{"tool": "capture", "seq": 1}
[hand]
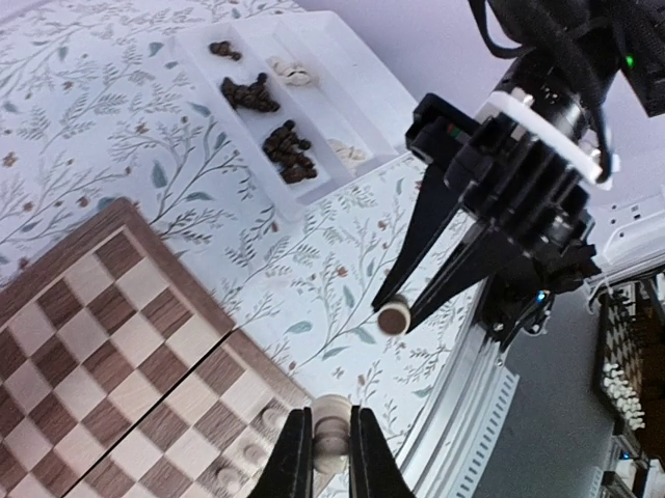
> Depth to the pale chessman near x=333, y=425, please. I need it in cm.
8.1 centimeters
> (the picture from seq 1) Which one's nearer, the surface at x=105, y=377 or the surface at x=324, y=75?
the surface at x=105, y=377
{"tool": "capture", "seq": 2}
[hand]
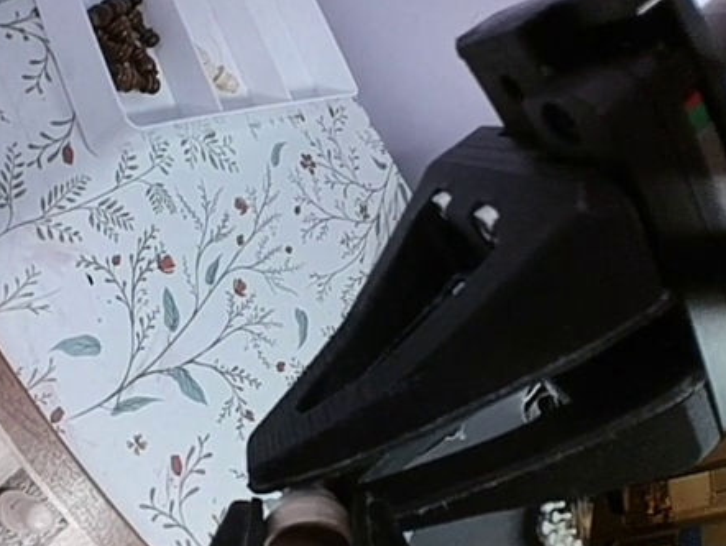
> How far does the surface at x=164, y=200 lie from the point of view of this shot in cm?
30.3 centimeters
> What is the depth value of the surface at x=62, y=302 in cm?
23.3 centimeters
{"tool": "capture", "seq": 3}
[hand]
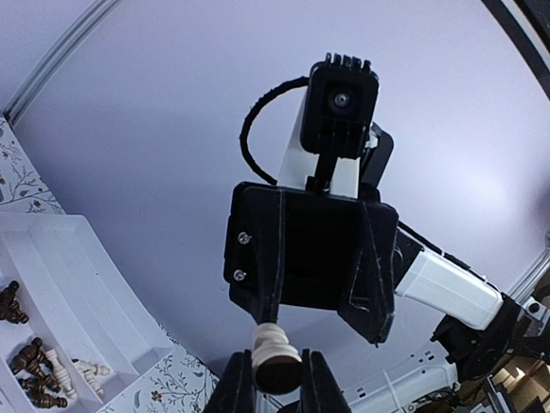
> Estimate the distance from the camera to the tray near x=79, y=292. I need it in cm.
39.3 centimeters
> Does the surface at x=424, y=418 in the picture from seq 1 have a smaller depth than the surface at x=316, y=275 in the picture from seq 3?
no
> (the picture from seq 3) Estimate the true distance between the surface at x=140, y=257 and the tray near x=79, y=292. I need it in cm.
17.3 centimeters
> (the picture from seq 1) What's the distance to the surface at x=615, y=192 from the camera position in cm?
46.7 centimeters
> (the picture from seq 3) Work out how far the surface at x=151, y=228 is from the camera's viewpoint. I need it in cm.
55.7 centimeters
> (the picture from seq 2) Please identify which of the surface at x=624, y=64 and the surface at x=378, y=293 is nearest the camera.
the surface at x=624, y=64
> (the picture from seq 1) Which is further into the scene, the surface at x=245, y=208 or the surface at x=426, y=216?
the surface at x=245, y=208
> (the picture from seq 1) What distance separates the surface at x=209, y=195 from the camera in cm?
31.9 centimeters
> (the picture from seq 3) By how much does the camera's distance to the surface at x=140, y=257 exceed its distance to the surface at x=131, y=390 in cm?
21.9 centimeters
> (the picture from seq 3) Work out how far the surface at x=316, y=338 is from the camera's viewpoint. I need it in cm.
58.8 centimeters
